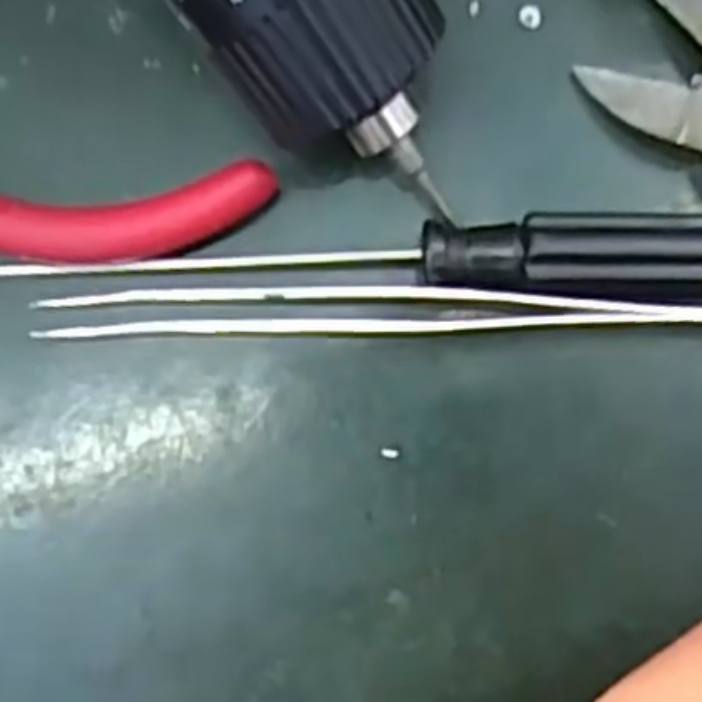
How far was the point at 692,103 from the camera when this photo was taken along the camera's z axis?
0.19 m

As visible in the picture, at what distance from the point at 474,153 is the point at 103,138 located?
66mm

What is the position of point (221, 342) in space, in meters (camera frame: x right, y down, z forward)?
(-0.023, -0.001, 0.197)

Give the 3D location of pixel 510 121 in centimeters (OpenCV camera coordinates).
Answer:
(2.9, -4.1, 20.0)

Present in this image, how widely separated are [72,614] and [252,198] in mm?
81

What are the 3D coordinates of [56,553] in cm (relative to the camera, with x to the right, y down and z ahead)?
(-5.3, 3.7, 19.5)

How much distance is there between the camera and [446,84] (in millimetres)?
200

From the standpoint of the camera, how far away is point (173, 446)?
0.644ft

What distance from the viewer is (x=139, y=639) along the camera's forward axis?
19.4cm

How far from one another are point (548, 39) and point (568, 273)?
0.146 feet

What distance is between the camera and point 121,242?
19.0 centimetres

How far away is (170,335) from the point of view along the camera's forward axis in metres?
0.20

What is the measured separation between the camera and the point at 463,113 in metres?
0.20

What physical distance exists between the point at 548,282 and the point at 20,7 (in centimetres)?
10.4

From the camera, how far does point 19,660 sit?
0.634 feet

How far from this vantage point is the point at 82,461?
0.20 meters
